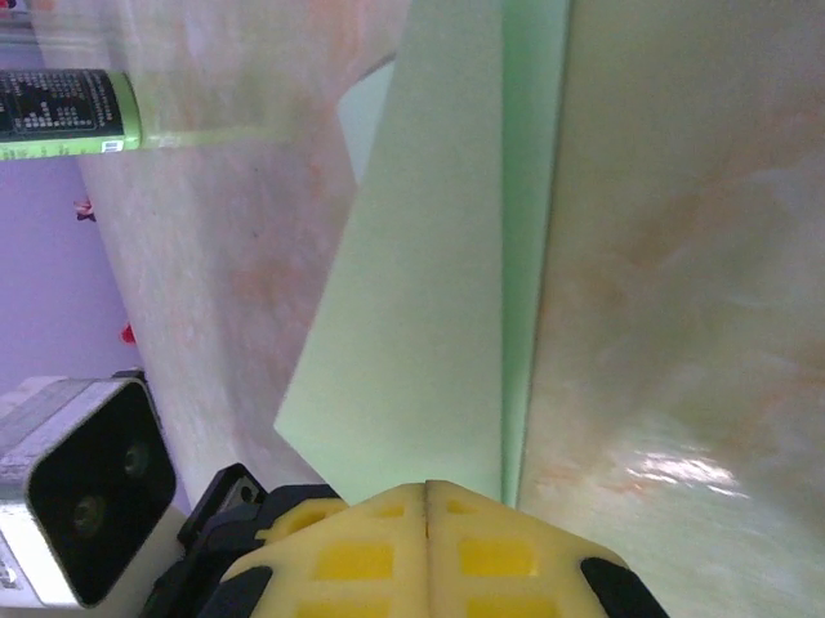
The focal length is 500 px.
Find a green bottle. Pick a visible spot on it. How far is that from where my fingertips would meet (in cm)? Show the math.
Where the fingertips would meet: pixel (425, 506), depth ≈ 9.3 cm
Green bottle: pixel (65, 112), depth ≈ 29.4 cm
Forward = object depth - fingertip depth = 29.4 - 9.3 = 20.1 cm
Right of the fingertips ≈ -20.9 cm
Down from the fingertips ≈ -15.3 cm
Straight-line distance = √(forward² + right² + down²) = √(20.1² + (-20.9)² + (-15.3)²) = 32.8 cm
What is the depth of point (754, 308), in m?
0.075
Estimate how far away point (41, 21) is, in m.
0.517
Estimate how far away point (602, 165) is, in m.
0.088
